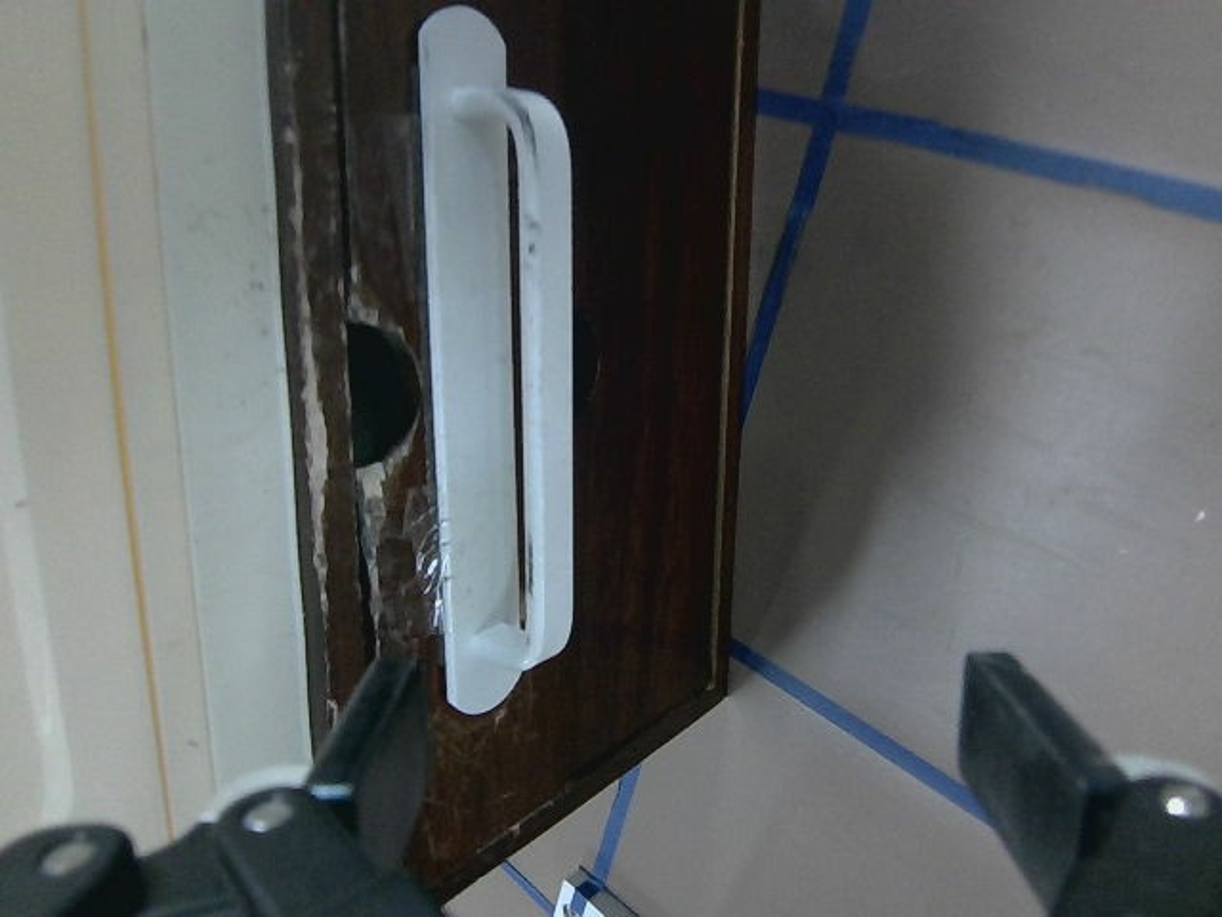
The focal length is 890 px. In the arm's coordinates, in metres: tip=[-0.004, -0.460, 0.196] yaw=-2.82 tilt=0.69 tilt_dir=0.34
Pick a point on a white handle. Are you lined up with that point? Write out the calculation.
White handle: at (468, 106)
Spot straight below the gripper: (1048, 464)
Error right in the picture ≈ -0.099 m
Error up in the picture ≈ 0.111 m
Picture right, in the arm's axes = (cos(yaw), sin(yaw)) = (cos(-2.82), sin(-2.82)) = (-0.949, -0.316)
Picture up, in the arm's axes = (-sin(yaw), cos(yaw)) = (0.316, -0.949)
Move = error right · picture right + error up · picture up = -0.099 · (-0.949, -0.316) + 0.111 · (0.316, -0.949) = (0.129, -0.074) m
Goal = tip + move = (-0.004, -0.460) + (0.129, -0.074) = (0.125, -0.534) m
Length of the move = √(0.129² + (-0.074)²) = 0.149 m
Lined up (within 0.02 m)? 0.149 ≥ 0.02, so no
